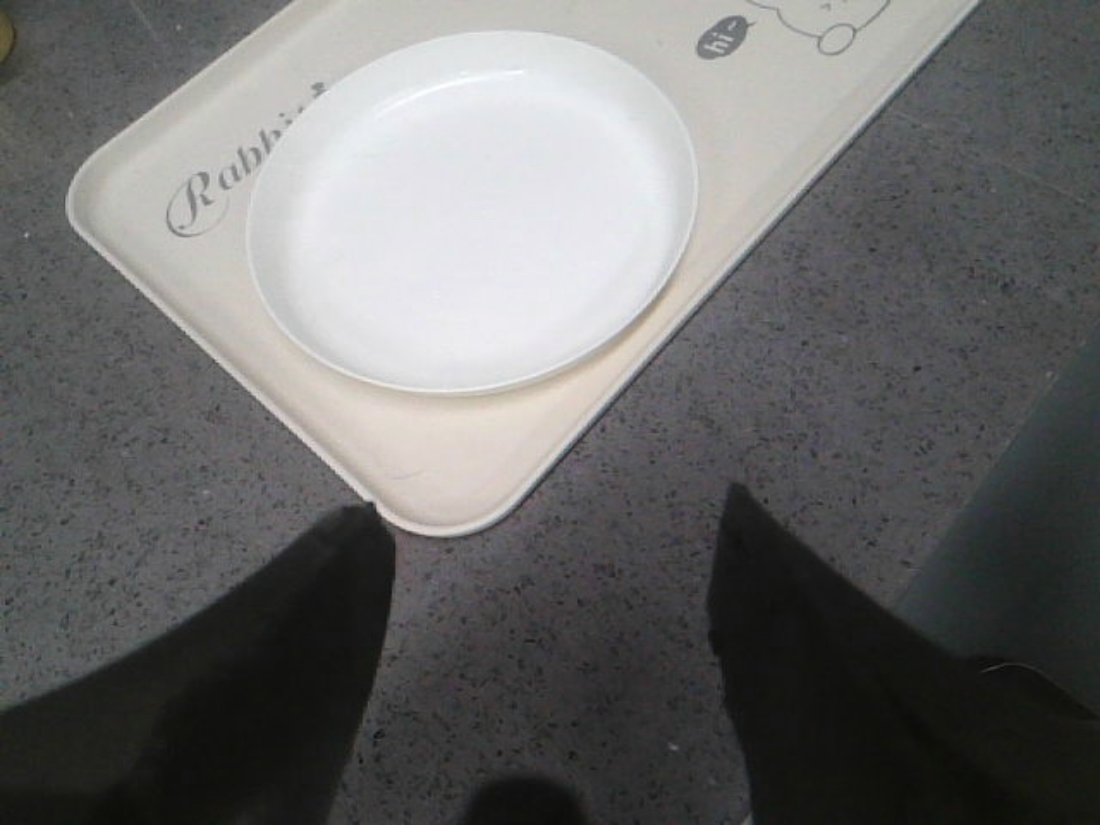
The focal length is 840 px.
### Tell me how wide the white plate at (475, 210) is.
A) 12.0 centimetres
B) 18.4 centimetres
B)

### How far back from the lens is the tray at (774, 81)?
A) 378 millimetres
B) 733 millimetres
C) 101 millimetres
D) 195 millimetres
A)

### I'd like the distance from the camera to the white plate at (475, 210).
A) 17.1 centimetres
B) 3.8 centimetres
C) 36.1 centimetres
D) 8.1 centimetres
C)

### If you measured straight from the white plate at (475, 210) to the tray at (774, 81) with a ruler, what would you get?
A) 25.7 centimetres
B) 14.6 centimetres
B)

